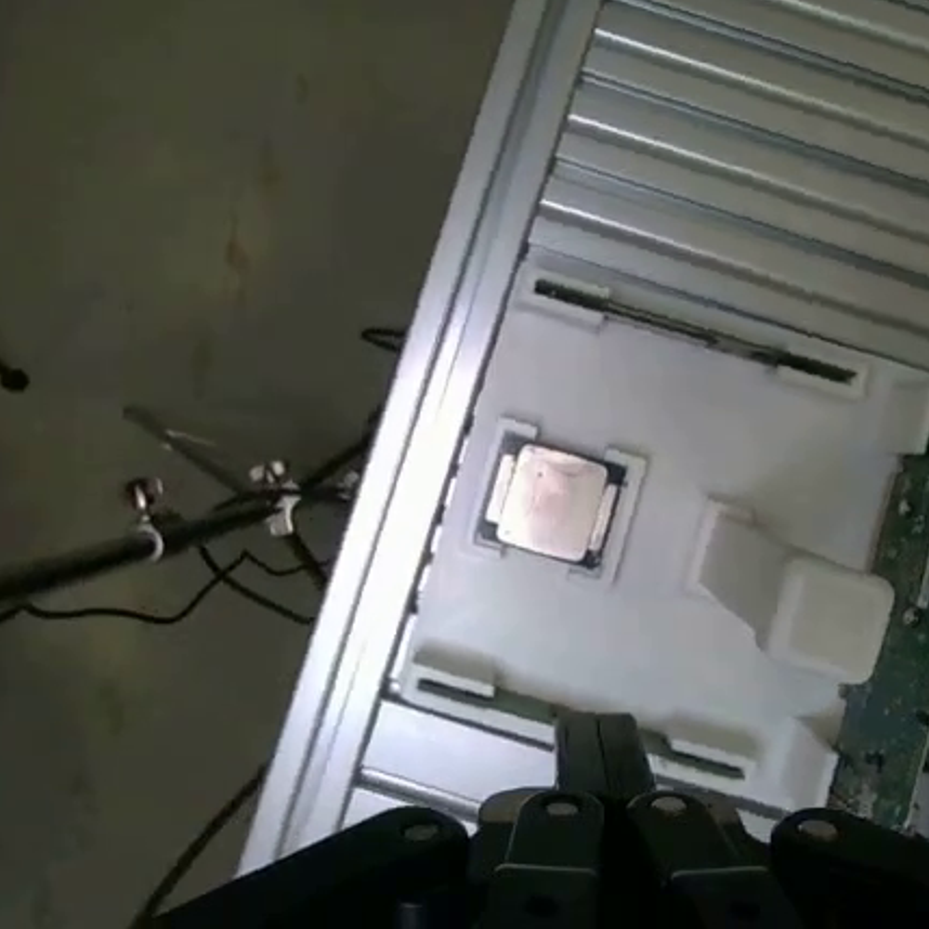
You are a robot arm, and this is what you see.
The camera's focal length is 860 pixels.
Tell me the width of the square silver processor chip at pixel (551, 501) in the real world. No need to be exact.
2 inches
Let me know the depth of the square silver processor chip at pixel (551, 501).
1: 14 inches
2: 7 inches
1
